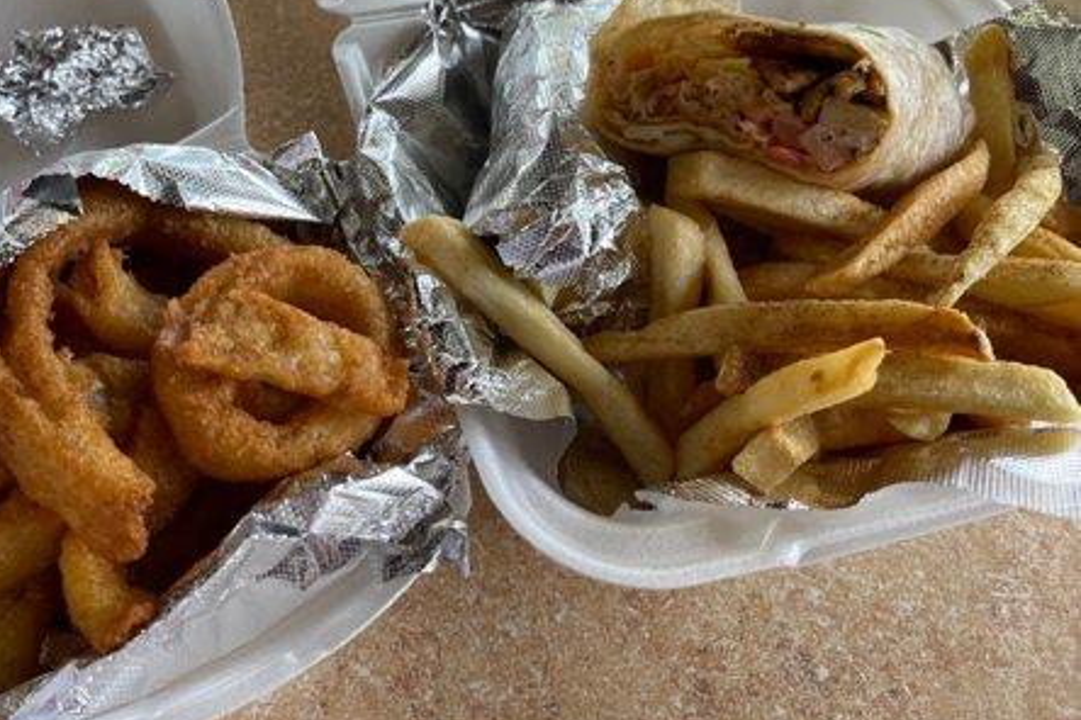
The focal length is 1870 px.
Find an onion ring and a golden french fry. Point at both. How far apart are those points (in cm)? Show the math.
Onion ring: pixel (54, 375), depth ≈ 42.6 cm
Golden french fry: pixel (794, 329), depth ≈ 44.7 cm
Difference across the image ≈ 17.3 cm
Depth difference = 44.7 - 42.6 = 2.1 cm
Distance = sqrt(difference across the image^2 + depth difference^2) = sqrt(17.3^2 + 2.1^2) = 17.4 cm
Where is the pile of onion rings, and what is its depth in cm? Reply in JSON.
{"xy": [110, 419], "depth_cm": 43.9}
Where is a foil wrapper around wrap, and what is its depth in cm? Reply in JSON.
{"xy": [466, 115], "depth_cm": 55.9}
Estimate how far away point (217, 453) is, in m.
0.428
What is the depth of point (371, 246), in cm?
48.8
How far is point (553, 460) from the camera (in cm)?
47.4
